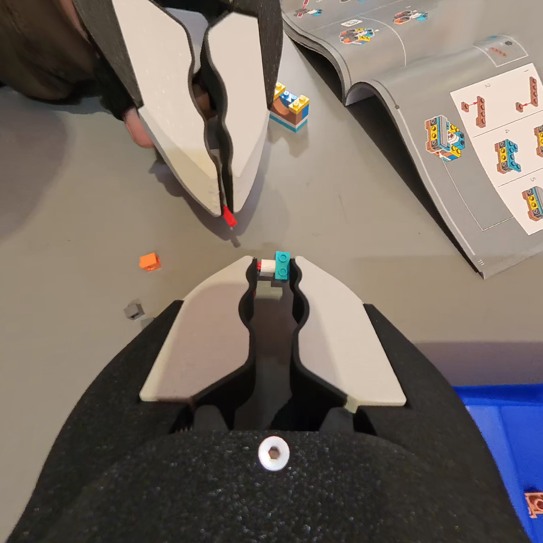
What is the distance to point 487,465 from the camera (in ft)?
0.169

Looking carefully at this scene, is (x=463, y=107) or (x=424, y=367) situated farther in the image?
(x=463, y=107)

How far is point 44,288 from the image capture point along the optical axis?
0.570 ft

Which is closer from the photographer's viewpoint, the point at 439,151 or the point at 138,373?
the point at 138,373

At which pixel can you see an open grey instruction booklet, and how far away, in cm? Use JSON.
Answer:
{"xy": [463, 120], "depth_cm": 18.1}

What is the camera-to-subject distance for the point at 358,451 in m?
0.050

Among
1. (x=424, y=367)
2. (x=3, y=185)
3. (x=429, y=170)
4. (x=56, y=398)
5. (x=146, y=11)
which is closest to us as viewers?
(x=424, y=367)

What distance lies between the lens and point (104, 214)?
0.193 metres

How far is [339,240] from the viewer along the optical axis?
6.98 inches

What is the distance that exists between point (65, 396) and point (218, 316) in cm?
13.2

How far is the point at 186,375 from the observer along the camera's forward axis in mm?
68

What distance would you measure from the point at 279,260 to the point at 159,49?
10.8 cm

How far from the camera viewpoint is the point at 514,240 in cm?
16.8

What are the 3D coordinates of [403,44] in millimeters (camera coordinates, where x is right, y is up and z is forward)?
(110, 188, 214)

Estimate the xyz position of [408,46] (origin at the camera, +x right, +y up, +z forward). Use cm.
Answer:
(11.4, 18.7, 21.4)

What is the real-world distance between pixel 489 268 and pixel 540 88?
0.487 feet

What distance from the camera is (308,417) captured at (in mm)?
139

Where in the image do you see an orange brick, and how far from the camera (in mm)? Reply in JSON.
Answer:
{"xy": [150, 262], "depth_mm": 168}

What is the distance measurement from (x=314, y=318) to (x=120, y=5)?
14.6 cm
